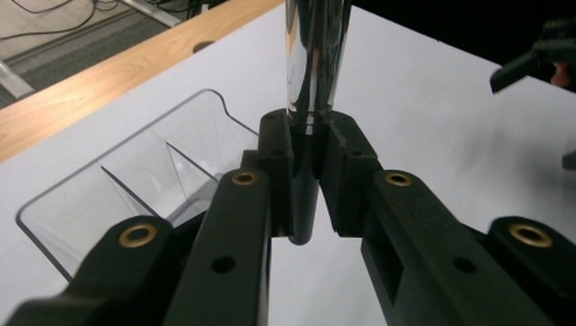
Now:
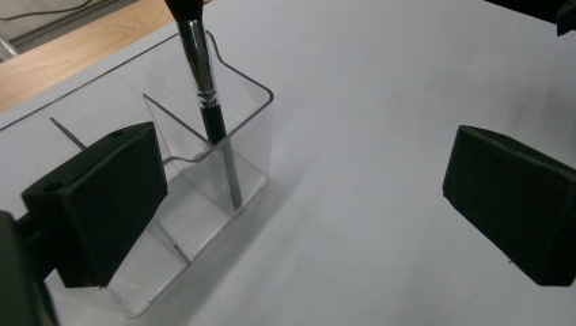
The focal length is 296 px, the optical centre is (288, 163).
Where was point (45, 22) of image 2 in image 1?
[40, 42]
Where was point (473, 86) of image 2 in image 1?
[437, 123]
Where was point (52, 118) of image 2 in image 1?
[102, 167]
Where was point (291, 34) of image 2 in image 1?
[282, 75]
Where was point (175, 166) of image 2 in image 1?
[199, 205]
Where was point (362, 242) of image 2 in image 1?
[341, 260]
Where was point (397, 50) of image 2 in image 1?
[374, 91]
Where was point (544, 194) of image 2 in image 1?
on the gripper
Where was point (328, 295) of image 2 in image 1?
[313, 305]
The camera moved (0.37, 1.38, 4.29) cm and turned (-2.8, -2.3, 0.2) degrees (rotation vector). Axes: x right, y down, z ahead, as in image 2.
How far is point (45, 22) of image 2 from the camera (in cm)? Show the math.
In image 1: (40, 42)
Lens distortion: small
With the camera's turn undone = (40, 42) rotated by (2.8, 2.3, -0.2) degrees = (54, 30)
Shift in x = 54 - 45 = 9 px, too small to triangulate
Estimated depth ≈ 123.2 cm
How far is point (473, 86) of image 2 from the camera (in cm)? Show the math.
In image 1: (437, 123)
Lens distortion: small
With the camera's turn undone = (437, 123) rotated by (2.8, 2.3, -0.2) degrees = (453, 107)
Shift in y = 107 - 86 = 21 px
Pixels from centre = 107 - 163 = -56 px
Depth = (focal length · move down - pixels from centre · move ahead) / shift = (296 · 1.38 - (-56) · 4.29) / 21 = (408.48 - (-240.24)) / 21 = 648.72 / 21 = 30.9 cm
